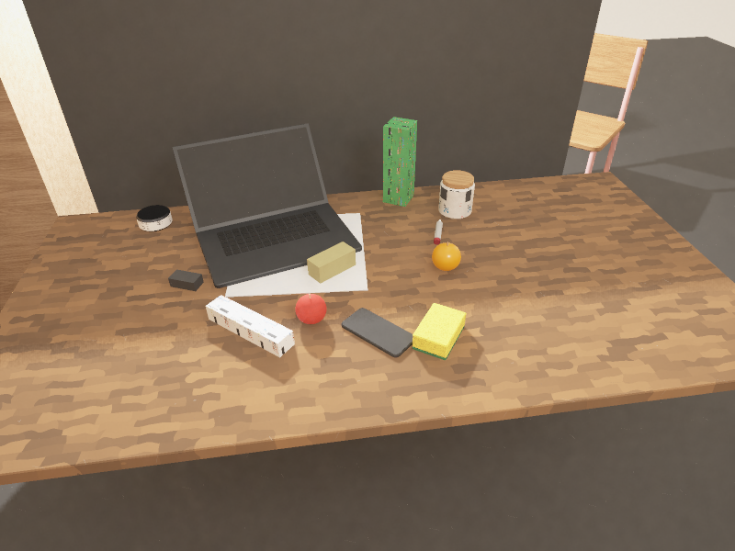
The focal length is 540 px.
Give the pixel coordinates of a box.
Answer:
(251, 325)

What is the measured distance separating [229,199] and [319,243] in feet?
0.90

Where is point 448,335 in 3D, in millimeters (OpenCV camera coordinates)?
(153, 114, 1019)

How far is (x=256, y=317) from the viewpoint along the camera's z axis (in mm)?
1068

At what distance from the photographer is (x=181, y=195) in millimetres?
1790

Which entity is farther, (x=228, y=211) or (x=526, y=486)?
(x=526, y=486)

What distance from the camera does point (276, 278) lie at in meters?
1.23

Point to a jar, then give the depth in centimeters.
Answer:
(457, 195), 137.5 centimeters

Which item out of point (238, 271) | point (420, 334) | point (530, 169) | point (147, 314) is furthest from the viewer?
point (530, 169)

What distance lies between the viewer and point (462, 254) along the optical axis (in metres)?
1.29

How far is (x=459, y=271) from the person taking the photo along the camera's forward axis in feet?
4.08

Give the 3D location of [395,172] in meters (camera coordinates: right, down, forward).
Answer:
(0.074, -0.273, 1.429)

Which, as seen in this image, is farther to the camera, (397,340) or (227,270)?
(227,270)

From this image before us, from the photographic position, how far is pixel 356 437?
912 millimetres

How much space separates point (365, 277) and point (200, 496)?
3.080ft

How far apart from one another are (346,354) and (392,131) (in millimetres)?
619

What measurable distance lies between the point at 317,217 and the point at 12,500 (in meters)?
1.29

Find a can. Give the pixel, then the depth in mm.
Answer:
[153,218], 1379 mm

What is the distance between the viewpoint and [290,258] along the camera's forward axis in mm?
1267

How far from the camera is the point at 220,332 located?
108.8cm

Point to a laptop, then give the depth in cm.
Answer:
(258, 203), 141.2 cm
